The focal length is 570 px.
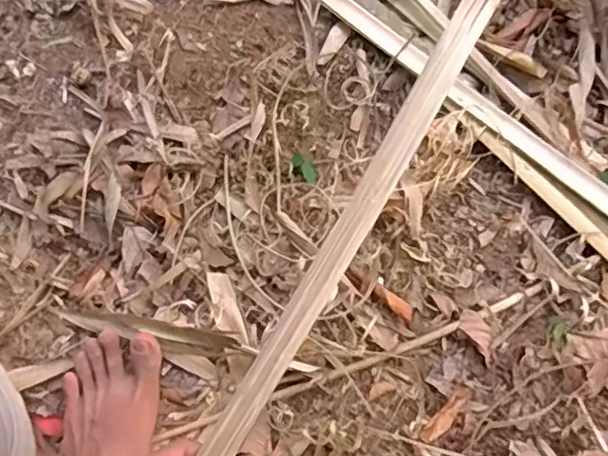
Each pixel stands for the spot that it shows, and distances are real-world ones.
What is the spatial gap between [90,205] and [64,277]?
86 mm

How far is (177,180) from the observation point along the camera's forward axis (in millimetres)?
662

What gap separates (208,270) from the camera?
637 millimetres

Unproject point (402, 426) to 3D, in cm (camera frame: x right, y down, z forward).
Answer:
(10.3, 21.1, 62.4)

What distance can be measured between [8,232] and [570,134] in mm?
674

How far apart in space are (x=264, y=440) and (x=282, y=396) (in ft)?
0.16

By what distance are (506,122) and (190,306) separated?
436 mm

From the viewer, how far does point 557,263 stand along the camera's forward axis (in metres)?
0.68

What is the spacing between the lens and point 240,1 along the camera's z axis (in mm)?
723

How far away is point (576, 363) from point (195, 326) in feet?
1.38

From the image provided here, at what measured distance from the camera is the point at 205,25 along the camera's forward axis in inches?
27.88

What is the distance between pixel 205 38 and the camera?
0.70m

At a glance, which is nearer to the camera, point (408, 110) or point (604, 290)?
point (408, 110)

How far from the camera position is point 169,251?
63.9 cm

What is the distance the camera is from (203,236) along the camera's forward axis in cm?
65.2

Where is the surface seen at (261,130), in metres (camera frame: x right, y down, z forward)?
(-0.050, -0.115, 0.672)

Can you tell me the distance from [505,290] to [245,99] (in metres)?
0.37

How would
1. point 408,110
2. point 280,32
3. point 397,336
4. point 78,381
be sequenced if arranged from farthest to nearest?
1. point 280,32
2. point 397,336
3. point 78,381
4. point 408,110

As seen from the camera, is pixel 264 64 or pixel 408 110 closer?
pixel 408 110

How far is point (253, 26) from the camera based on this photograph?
71.7 cm

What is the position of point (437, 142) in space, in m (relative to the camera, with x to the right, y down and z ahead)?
(0.154, -0.099, 0.675)

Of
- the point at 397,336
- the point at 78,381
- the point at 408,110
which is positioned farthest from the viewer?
the point at 397,336

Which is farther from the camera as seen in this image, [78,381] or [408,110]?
[78,381]
